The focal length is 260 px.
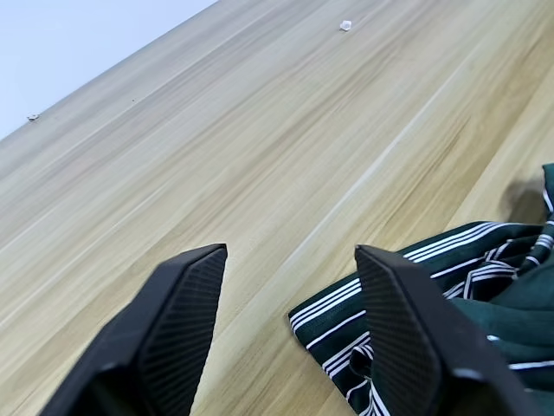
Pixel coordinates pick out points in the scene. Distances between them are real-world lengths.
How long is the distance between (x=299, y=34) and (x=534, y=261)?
0.500m

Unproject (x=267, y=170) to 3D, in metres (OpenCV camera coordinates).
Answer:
(-0.015, -0.064, 0.302)

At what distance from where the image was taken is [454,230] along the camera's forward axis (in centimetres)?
20.4

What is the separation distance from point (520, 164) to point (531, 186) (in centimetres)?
2.7

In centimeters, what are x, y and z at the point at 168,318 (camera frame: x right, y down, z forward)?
(-2.6, 2.1, 6.0)

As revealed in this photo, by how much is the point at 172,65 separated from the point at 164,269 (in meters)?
0.582

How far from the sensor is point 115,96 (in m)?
0.498

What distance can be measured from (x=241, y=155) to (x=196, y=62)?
0.306 metres

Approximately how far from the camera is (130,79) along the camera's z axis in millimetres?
527

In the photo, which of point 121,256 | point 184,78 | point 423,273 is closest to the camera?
point 423,273

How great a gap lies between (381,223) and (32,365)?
335 mm

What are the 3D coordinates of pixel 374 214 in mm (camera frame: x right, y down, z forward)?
(86, -10, 239)

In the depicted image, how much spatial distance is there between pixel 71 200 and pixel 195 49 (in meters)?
0.391

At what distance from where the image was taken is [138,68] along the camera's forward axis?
0.550 metres

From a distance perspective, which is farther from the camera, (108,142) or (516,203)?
(108,142)

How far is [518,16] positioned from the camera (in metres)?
0.363

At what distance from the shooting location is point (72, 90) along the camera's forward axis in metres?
0.541

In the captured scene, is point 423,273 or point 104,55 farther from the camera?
point 104,55

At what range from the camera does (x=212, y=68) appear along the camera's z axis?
0.473 m

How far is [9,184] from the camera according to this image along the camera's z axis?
40.9 centimetres

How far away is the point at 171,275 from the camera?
70mm

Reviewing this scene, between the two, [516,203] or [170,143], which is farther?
[170,143]

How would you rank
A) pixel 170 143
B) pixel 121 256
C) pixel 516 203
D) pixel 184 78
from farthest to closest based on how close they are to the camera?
pixel 184 78
pixel 170 143
pixel 121 256
pixel 516 203
